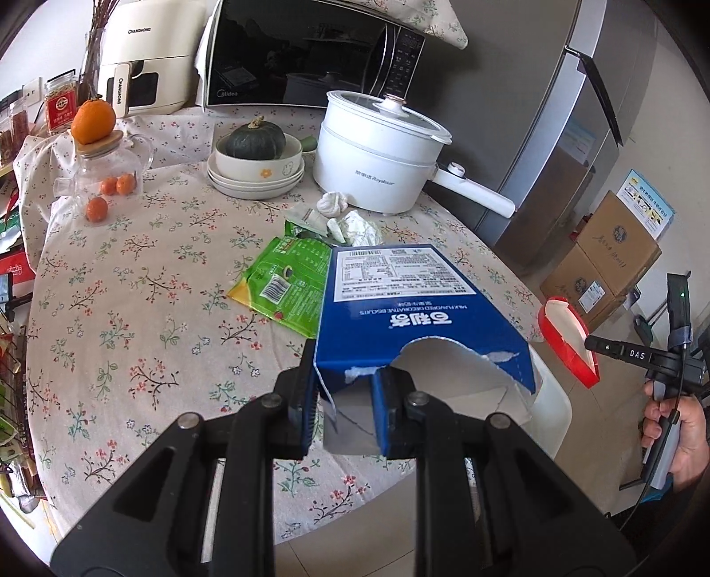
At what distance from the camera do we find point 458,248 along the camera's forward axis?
48.5cm

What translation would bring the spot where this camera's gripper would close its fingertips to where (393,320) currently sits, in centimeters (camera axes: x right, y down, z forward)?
(2.2, -1.7, -1.3)

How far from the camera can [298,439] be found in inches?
2.62

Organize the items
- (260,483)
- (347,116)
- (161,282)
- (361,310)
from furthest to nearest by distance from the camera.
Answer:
(347,116)
(161,282)
(361,310)
(260,483)

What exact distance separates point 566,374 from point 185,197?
1206 millimetres

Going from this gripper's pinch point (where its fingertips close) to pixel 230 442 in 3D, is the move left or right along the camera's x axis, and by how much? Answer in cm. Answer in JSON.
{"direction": "left", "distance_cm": 2.9}

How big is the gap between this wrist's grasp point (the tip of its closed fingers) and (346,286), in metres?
0.038

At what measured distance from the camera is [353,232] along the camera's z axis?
1.180 feet

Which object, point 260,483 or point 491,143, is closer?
point 260,483

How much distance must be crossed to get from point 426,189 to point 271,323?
0.684 m

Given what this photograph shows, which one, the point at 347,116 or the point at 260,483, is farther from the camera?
the point at 347,116

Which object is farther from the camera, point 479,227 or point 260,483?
point 479,227

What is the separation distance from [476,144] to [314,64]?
44.1 centimetres

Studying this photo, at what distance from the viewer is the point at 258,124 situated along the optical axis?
0.381 metres

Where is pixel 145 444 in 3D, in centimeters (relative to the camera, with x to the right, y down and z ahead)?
(-17.3, 14.4, 15.7)

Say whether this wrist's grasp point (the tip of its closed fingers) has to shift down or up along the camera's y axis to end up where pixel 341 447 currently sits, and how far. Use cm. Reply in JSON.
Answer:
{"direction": "down", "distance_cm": 3.6}

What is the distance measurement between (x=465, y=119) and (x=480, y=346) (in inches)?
28.45

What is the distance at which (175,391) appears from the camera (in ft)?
0.663

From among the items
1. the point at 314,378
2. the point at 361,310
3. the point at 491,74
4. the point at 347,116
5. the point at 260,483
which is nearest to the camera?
the point at 260,483

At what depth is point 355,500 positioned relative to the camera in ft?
0.606

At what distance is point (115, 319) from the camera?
0.223 metres

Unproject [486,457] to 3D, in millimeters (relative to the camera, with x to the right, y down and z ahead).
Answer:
(41, 51, 57)

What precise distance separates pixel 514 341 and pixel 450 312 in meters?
0.034

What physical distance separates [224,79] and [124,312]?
42.8cm

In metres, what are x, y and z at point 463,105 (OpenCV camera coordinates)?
(0.325, -0.471, 0.577)

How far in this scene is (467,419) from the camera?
0.072 m

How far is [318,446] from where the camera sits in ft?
0.686
